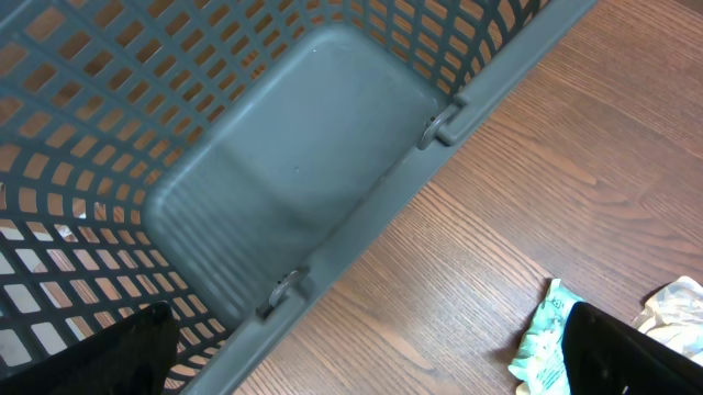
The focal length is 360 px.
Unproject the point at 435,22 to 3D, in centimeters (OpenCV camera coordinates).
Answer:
(8.0, -17.2, 34.6)

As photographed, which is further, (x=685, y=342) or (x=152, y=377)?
(x=685, y=342)

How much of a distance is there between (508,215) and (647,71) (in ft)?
0.822

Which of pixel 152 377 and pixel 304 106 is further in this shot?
pixel 304 106

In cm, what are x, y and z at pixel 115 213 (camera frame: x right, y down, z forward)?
(-26.1, 1.6, 38.9)

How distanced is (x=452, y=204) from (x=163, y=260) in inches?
13.42

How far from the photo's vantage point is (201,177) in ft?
1.448

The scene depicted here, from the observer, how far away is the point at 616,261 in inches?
15.25

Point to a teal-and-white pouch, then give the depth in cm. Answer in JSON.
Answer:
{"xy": [540, 342], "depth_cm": 35.8}

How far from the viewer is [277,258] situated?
0.413 meters

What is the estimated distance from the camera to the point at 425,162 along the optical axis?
15.5 centimetres

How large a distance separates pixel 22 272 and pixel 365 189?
30.8 centimetres

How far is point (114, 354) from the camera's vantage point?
0.222ft

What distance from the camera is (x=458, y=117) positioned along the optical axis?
15.0 cm

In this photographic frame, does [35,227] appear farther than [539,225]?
No

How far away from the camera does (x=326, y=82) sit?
1.478 ft

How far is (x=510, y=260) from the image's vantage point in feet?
1.317

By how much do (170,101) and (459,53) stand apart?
30.2 centimetres
